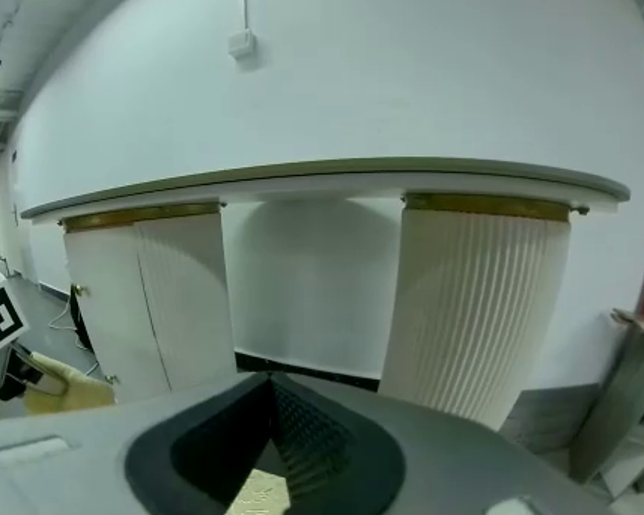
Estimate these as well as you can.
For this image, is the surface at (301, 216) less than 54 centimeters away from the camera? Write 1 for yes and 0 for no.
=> 0
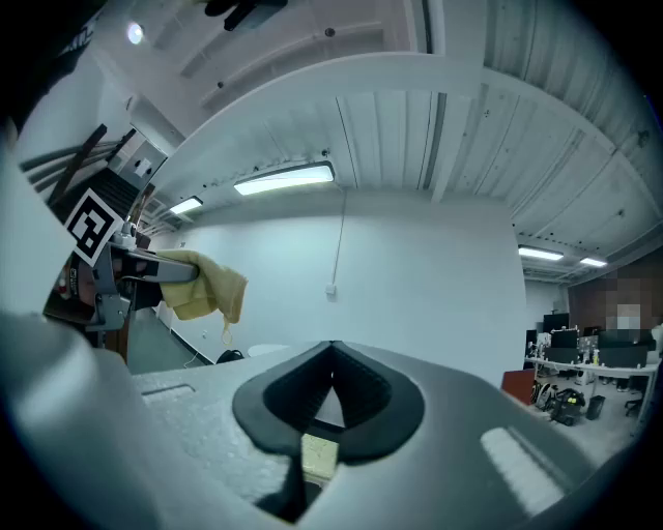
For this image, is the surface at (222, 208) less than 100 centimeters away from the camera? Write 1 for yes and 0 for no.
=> 0
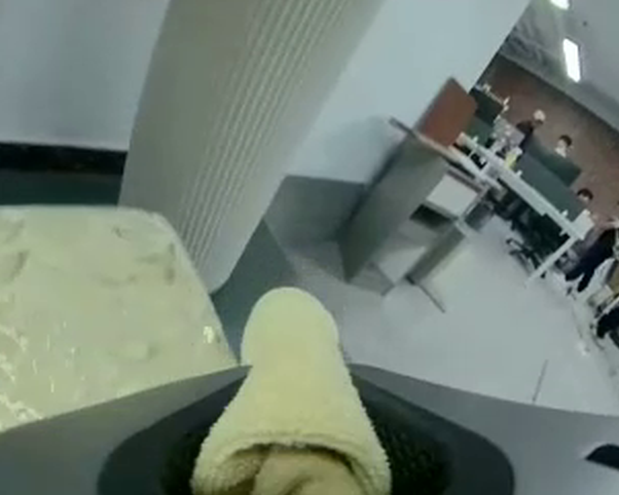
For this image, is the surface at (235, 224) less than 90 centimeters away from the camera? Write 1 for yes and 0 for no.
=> 1
